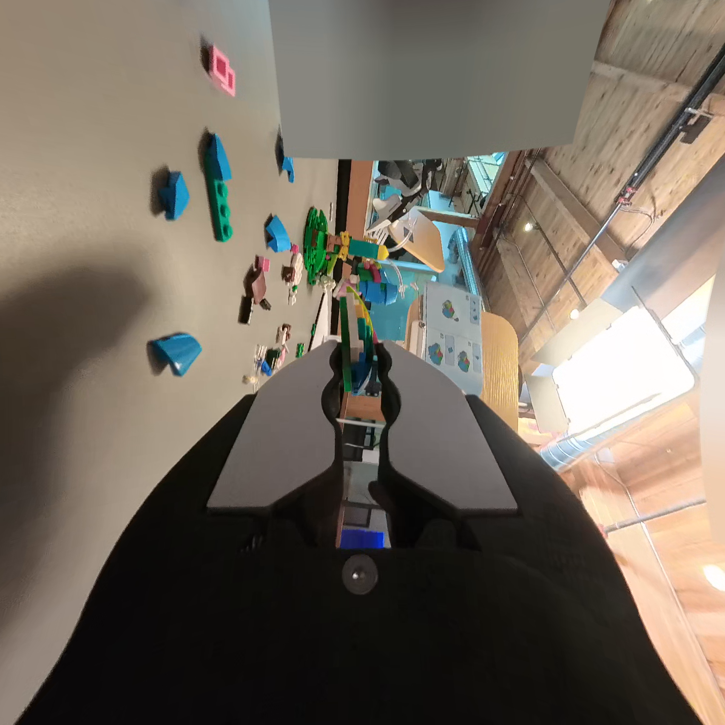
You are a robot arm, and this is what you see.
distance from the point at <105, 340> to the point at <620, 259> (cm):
410.7
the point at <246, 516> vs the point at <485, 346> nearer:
point at <246, 516>
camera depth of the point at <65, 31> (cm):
6.2
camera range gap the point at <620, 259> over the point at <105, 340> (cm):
296.3
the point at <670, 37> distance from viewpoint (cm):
298.6
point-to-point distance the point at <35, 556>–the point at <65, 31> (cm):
11.7
